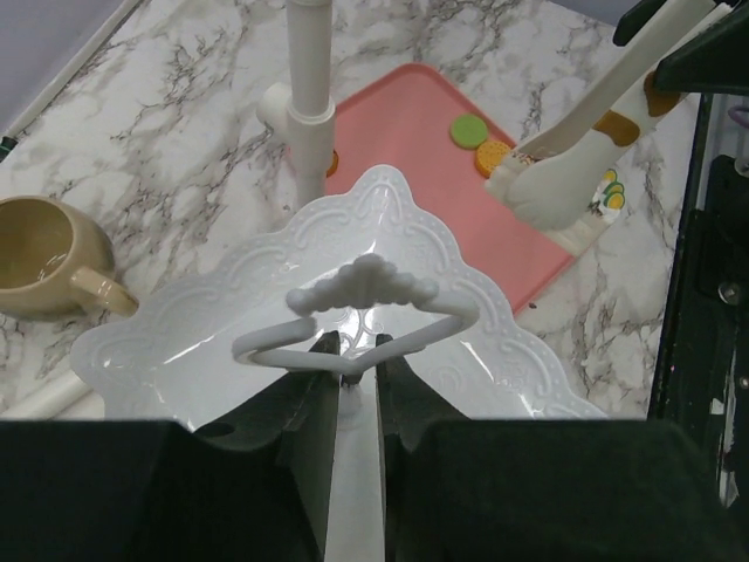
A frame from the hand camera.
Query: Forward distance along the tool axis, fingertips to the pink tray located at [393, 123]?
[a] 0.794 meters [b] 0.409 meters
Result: b
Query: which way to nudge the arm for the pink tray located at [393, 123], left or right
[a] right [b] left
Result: a
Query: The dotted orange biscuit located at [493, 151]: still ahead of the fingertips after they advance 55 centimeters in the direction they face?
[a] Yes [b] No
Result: b
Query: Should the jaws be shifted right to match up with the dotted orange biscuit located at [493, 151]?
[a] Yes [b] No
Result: a
